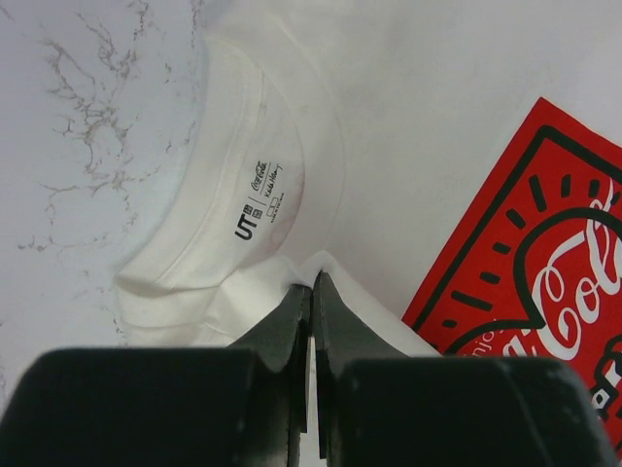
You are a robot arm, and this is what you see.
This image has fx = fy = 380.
do i go right to grab the collar label at (258, 199)? Reply YES or NO.
Answer: NO
would 6 inches of forward travel leave the gripper short of the collar label at (258, 199)
Reply YES or NO.
Answer: NO
